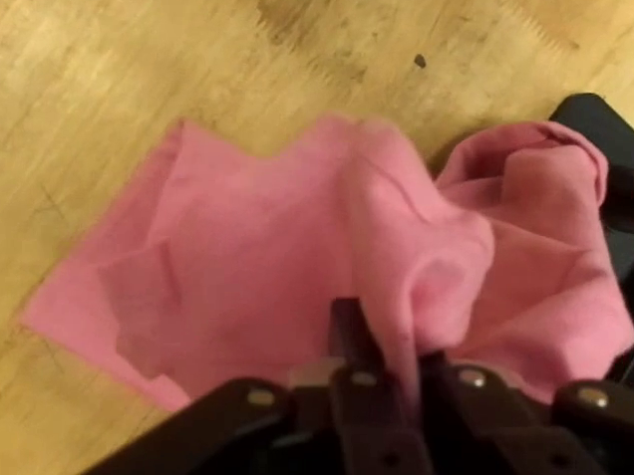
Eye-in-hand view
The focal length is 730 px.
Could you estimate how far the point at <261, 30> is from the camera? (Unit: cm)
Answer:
32.3cm
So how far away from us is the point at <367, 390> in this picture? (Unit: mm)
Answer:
124mm
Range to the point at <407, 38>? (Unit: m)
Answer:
0.342m
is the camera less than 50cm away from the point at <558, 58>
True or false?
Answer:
True
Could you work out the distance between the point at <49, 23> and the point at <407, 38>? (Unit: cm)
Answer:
15.9cm
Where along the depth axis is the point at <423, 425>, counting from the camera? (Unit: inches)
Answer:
5.3in
